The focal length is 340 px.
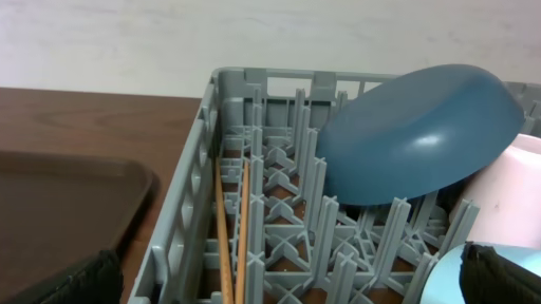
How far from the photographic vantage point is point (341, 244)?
30.3cm

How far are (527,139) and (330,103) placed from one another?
257 mm

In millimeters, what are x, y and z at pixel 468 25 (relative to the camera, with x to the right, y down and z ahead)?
(323, -206, 543)

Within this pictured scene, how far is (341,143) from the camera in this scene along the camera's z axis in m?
0.306

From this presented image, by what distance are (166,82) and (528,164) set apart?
0.527 metres

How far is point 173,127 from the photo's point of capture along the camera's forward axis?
1.689 ft

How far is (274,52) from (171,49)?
168 millimetres

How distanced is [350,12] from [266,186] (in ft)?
1.077

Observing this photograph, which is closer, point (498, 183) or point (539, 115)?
point (498, 183)

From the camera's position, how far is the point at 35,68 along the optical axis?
58.8cm

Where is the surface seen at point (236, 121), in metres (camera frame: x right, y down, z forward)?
(-0.048, -0.042, 0.483)

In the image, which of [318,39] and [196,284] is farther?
[318,39]

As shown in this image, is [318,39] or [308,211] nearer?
[308,211]

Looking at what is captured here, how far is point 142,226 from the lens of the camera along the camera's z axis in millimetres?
339

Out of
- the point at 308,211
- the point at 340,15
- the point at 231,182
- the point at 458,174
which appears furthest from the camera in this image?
the point at 340,15

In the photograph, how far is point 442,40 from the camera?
0.555 m

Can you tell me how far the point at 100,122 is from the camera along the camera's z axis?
0.516m

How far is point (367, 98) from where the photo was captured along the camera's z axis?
14.07 inches

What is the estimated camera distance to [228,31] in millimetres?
551

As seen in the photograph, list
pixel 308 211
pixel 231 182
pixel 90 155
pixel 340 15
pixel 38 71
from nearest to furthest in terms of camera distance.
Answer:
1. pixel 308 211
2. pixel 231 182
3. pixel 90 155
4. pixel 340 15
5. pixel 38 71

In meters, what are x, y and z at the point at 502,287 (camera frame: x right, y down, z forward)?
(0.052, 0.031, 0.075)

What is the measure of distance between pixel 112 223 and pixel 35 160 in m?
0.159

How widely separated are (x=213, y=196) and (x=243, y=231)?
0.066 meters
